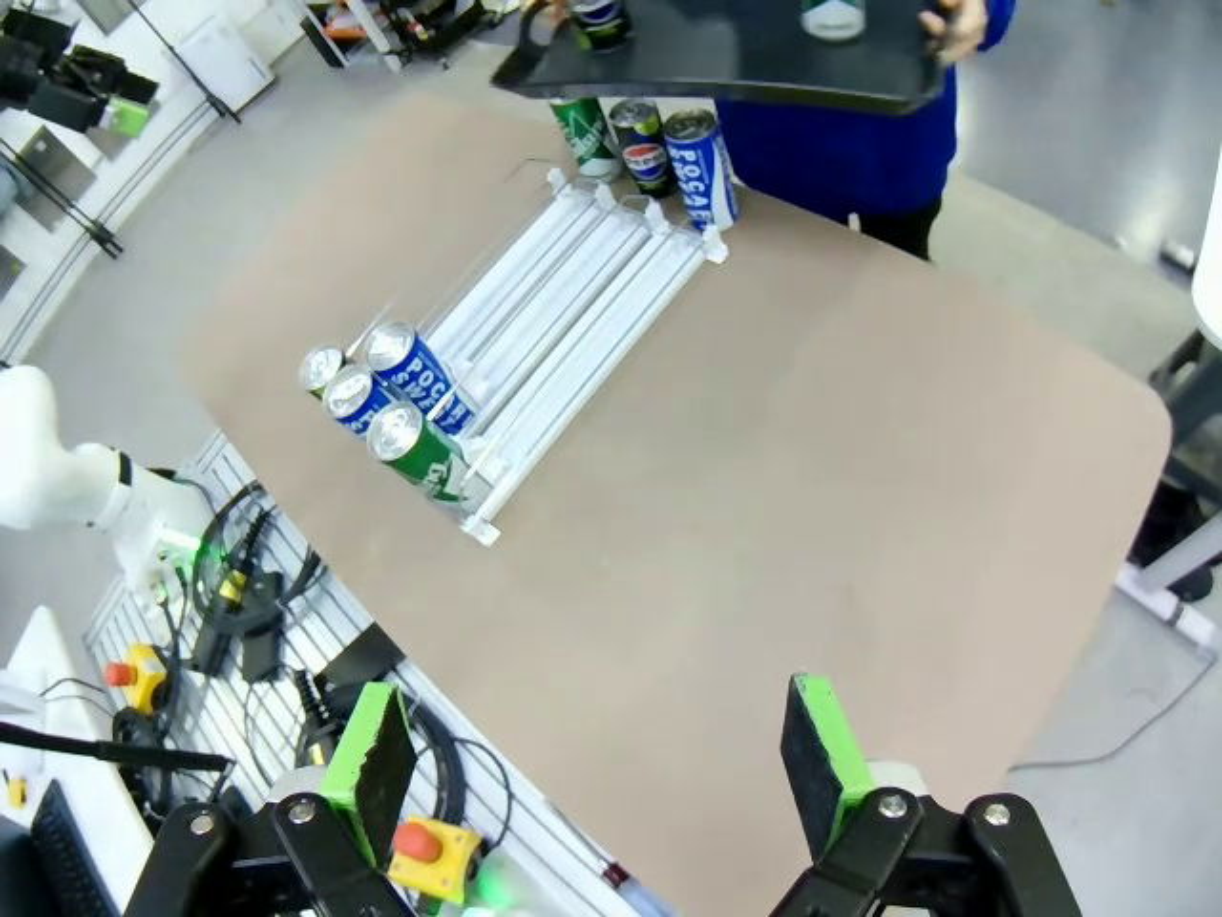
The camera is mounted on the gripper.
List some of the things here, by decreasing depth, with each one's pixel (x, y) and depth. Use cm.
- white can rack: [543, 327], 70.6 cm
- green soda can: [587, 132], 70.1 cm
- black Pepsi can: [636, 125], 63.9 cm
- blue Pocari can: [699, 157], 60.8 cm
- blue Pocari can: [396, 350], 56.8 cm
- blue Pocari can: [354, 396], 56.0 cm
- green soda can: [400, 436], 52.7 cm

